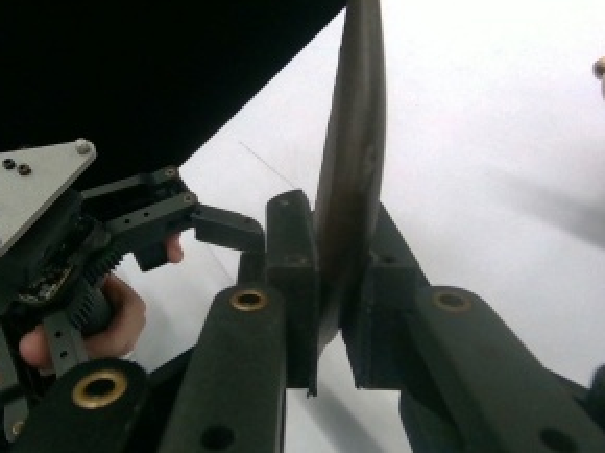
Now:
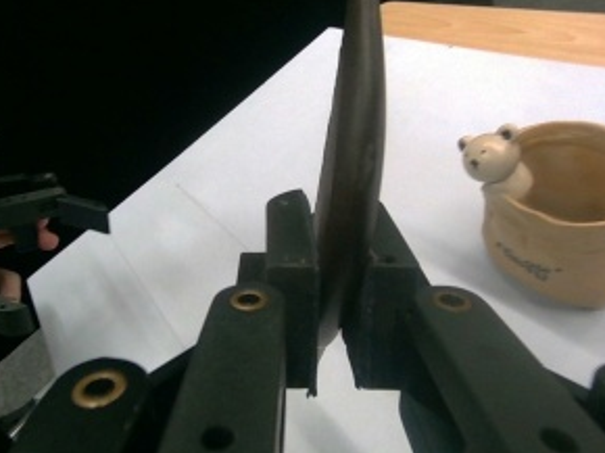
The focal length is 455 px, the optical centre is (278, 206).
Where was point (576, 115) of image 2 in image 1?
out of view
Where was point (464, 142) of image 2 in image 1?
[603, 66]
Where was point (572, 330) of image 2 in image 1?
out of view
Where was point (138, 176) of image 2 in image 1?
[203, 136]
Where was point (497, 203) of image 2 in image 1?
out of view
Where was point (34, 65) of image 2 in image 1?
[94, 28]
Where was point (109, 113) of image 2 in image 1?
[170, 73]
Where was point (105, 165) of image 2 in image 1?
[169, 127]
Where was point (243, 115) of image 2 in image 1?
[308, 62]
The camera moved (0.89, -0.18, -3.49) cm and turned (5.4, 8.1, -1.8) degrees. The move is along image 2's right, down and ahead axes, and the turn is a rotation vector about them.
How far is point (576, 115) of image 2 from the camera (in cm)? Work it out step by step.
Match in image 1: out of view, so can't triangulate
Estimated depth ≈ 34.1 cm
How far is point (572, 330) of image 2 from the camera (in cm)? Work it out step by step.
Match in image 1: out of view, so can't triangulate
Estimated depth ≈ 24.7 cm
